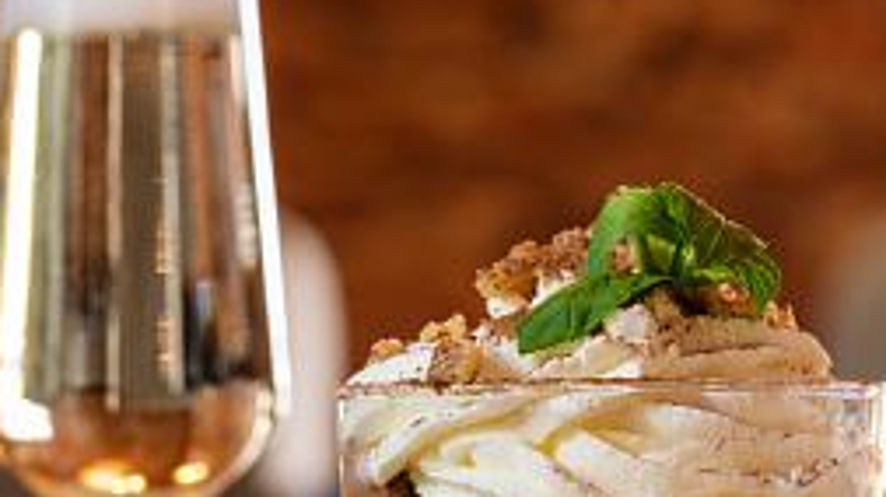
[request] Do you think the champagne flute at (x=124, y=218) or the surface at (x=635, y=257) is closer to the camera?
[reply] The surface at (x=635, y=257).
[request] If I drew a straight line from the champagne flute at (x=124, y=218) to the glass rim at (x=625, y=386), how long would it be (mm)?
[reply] The distance is about 232 mm.
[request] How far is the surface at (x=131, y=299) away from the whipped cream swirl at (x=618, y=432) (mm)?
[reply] Best guess: 229 mm.
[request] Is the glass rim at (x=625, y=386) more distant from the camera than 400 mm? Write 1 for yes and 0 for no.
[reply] 1
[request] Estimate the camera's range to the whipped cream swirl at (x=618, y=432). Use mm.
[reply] Depth: 668 mm.
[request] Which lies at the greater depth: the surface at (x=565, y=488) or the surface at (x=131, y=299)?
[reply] The surface at (x=131, y=299) sits farther back.
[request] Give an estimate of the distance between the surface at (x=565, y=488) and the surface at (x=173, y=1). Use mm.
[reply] Just about 246 mm.
